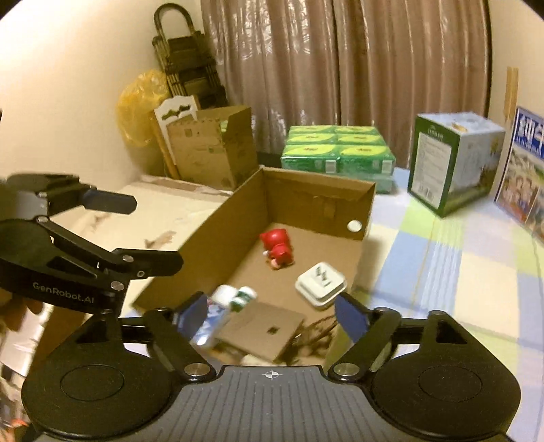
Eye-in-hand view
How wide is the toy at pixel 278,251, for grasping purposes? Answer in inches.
about 1.9 in
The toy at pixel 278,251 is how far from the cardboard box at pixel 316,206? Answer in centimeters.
about 11.0 cm
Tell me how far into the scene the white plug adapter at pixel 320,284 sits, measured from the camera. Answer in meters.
about 0.361 m
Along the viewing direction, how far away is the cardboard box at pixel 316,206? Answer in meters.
about 0.455 m
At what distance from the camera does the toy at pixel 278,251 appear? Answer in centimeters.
about 42.2 cm
